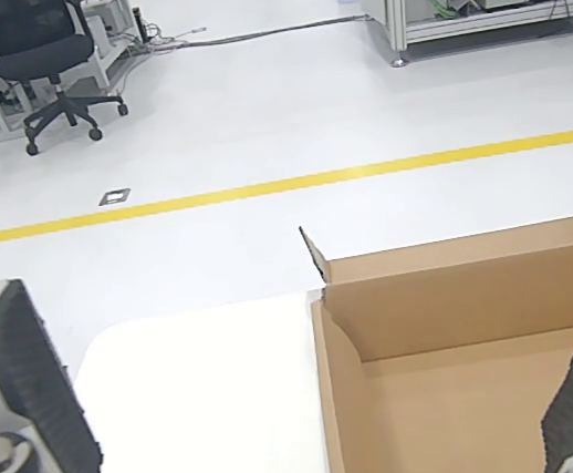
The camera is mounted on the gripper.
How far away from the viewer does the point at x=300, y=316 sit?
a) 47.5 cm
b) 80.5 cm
a) 47.5 cm
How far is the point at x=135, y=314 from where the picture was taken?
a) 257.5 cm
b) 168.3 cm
b) 168.3 cm
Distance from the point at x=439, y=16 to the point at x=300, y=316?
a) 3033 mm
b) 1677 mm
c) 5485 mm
a) 3033 mm
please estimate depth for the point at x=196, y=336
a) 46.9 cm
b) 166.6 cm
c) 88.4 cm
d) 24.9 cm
a) 46.9 cm
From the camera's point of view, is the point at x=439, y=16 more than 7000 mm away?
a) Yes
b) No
b) No
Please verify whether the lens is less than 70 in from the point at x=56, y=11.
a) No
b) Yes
a) No
